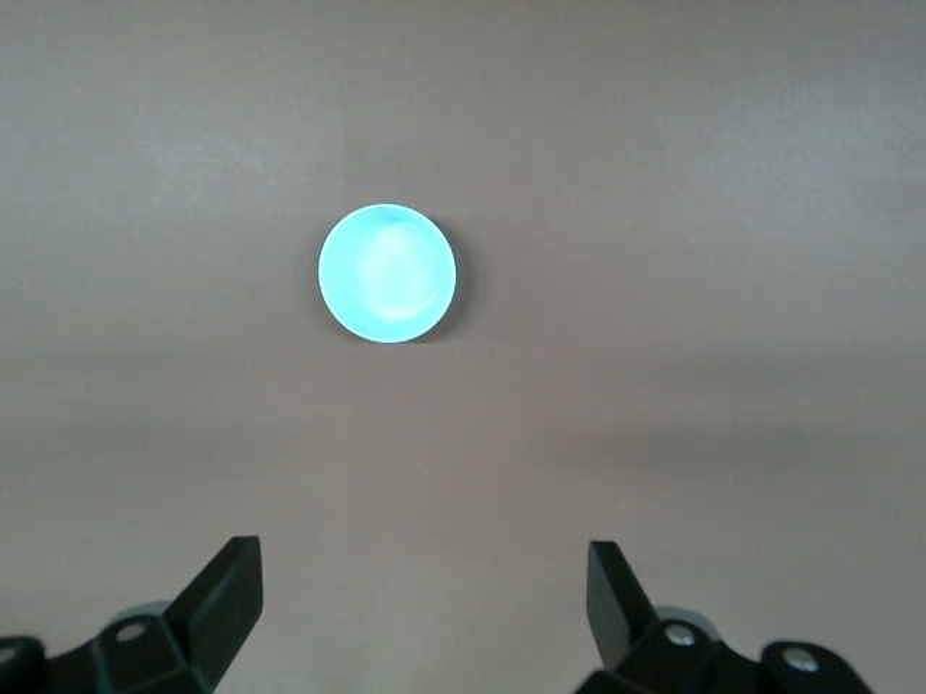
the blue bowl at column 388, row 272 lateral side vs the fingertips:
left
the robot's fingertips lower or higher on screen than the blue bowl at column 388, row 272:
lower
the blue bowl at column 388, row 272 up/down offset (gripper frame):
up 4 inches
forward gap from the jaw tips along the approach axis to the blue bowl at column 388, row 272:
15 inches
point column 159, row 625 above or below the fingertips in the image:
below
